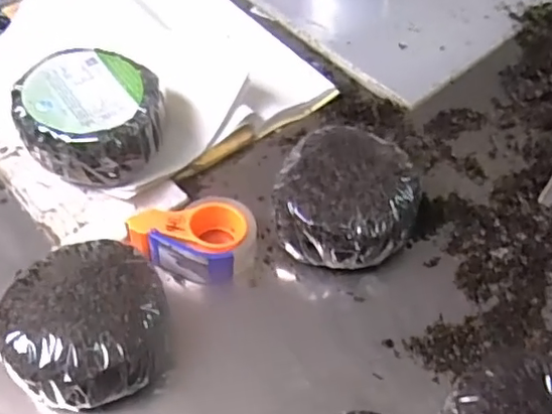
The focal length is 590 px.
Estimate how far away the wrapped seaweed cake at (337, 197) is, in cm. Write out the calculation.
Edge pixels: (272, 197), (421, 197)
Actual size ~ 20.6 cm
Apparent size = 421 - 272 = 149 px
Distance from the camera = focal length * actual size / apparent size = 590 * 20.6 / 149 = 81.6 cm
